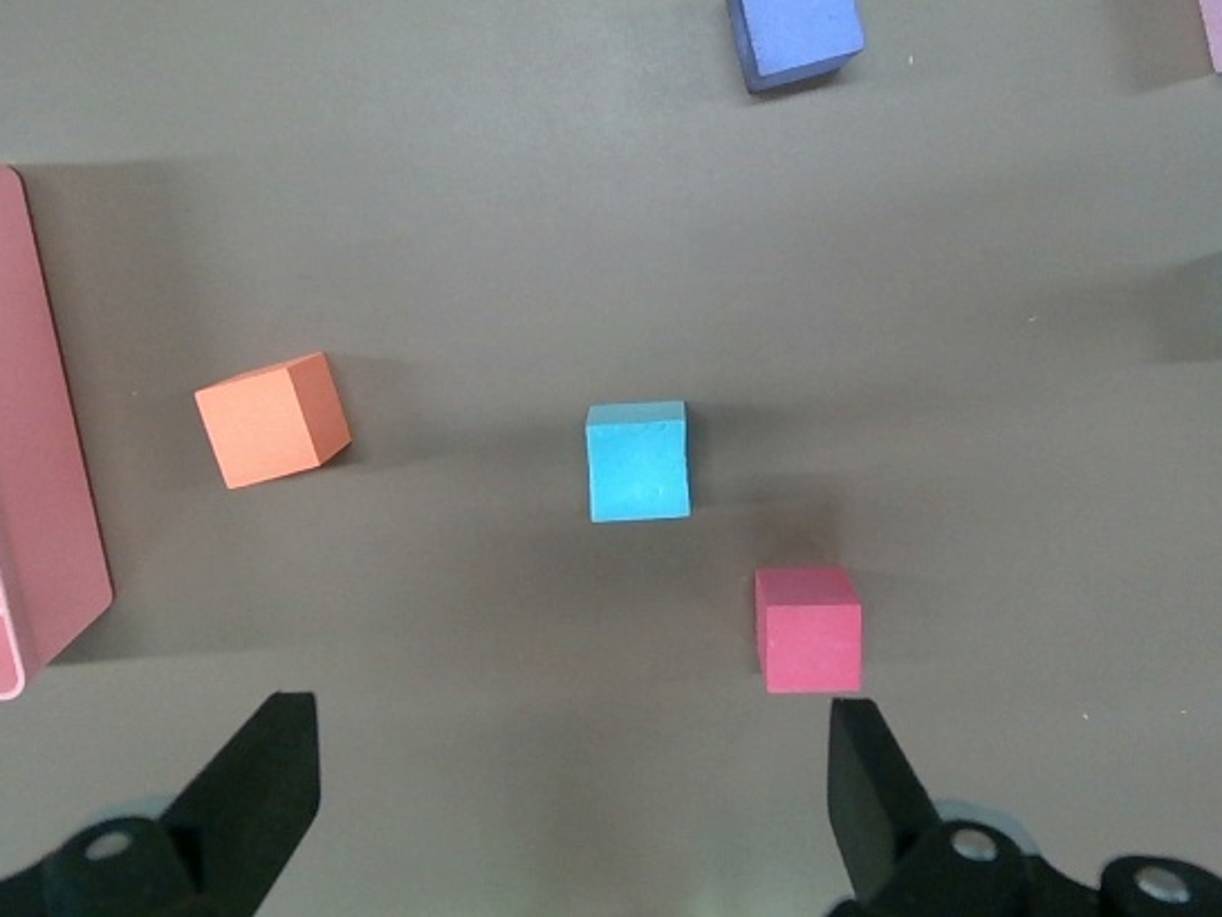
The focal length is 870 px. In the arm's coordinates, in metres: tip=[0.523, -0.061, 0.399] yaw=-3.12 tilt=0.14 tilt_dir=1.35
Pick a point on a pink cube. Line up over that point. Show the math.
Pink cube: at (808, 604)
Where the gripper would land: (637, 346)
Offset right in the image ≈ 0.103 m
Offset up in the image ≈ -0.149 m
Image right, in the arm's axes = (cos(yaw), sin(yaw)) = (cos(-3.12), sin(-3.12)) = (-1.000, -0.022)
Image up, in the arm's axes = (-sin(yaw), cos(yaw)) = (0.022, -1.000)
Move = offset right × image right + offset up × image up = 0.103 × (-1.000, -0.022) + (-0.149) × (0.022, -1.000) = (-0.106, 0.147) m
Target = tip + move = (0.523, -0.061) + (-0.106, 0.147) = (0.417, 0.086) m
Distance to move = √((-0.106)² + 0.147²) = 0.181 m
Lined up to begin with (within 0.02 m)? 0.181 ≥ 0.02, so no
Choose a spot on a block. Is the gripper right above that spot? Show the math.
Block: at (274, 422)
Where the gripper would land: (637, 346)
Offset right in the image ≈ -0.214 m
Offset up in the image ≈ -0.031 m
Image right, in the arm's axes = (cos(yaw), sin(yaw)) = (cos(-3.12), sin(-3.12)) = (-1.000, -0.022)
Image up, in the arm's axes = (-sin(yaw), cos(yaw)) = (0.022, -1.000)
Move = offset right × image right + offset up × image up = -0.214 × (-1.000, -0.022) + (-0.031) × (0.022, -1.000) = (0.213, 0.036) m
Target = tip + move = (0.523, -0.061) + (0.213, 0.036) = (0.736, -0.025) m
Distance to move = √(0.213² + 0.036²) = 0.216 m
Lined up (within 0.02 m)? 0.216 ≥ 0.02, so no
